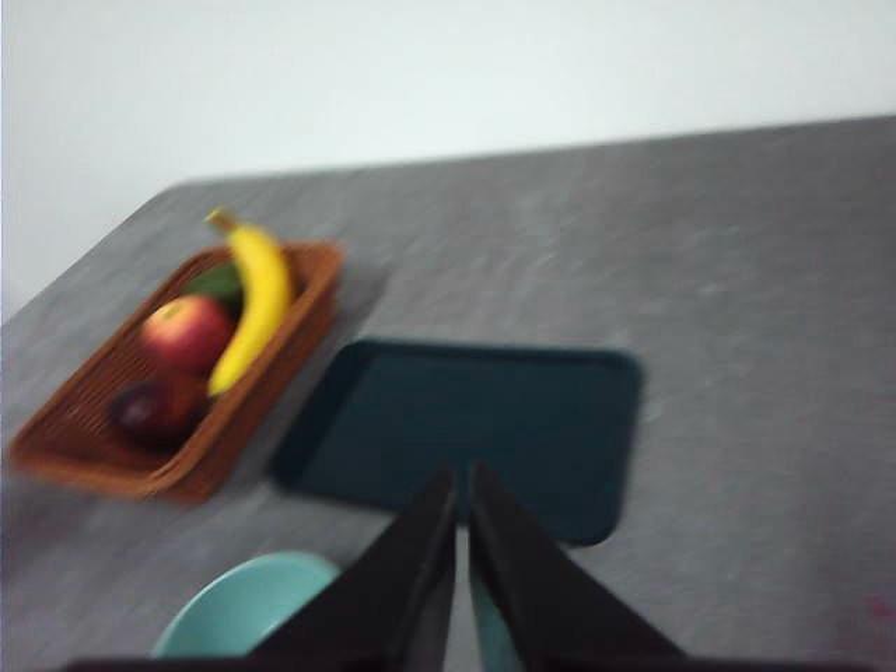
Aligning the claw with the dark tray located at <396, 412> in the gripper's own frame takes 5 cm to the left and 17 cm down.
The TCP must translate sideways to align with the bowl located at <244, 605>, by 13 cm to the left.
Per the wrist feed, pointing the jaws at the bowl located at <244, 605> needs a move down.
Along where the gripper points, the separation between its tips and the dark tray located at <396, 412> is 34 cm.
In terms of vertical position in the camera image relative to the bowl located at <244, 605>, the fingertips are further up.
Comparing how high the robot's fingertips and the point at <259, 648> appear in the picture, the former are higher.
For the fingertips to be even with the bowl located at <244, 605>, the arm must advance 19 cm.
